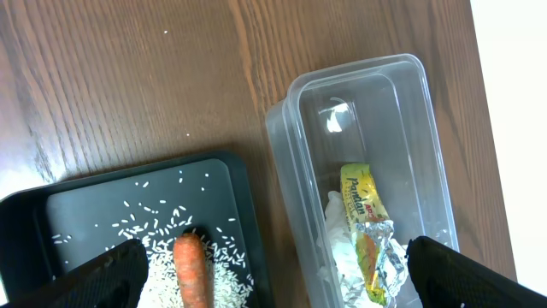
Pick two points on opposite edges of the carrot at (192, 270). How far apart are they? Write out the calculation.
Physical size ≈ 2.5 cm
Edges: (177, 273), (205, 269)
Size in the image = sqrt((205 - 177)^2 + (273 - 269)^2) = 28 px
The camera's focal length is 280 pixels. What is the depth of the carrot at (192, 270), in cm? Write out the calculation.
Distance from the camera = focal length * physical size / size in the image = 280 * 2.5 / 28 = 25.0 cm
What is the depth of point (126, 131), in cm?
25.7
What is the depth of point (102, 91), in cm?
25.0
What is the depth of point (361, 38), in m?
0.339
